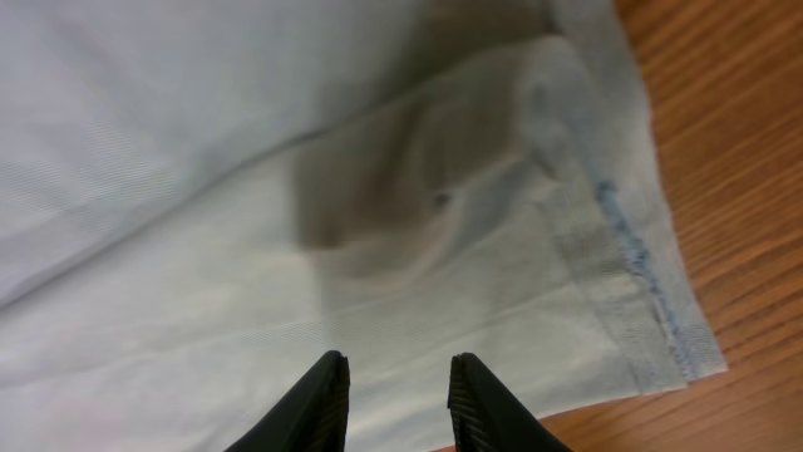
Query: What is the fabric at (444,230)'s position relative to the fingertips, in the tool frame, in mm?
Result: 15 to the right; 14 up; 48 forward
